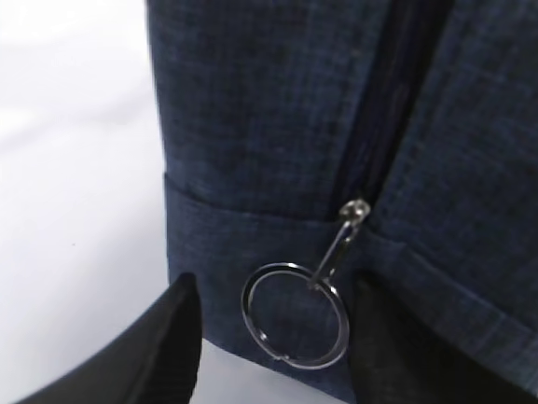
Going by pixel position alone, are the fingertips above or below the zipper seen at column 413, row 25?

below

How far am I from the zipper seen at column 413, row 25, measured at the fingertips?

7.5 centimetres

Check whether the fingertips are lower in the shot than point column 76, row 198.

yes

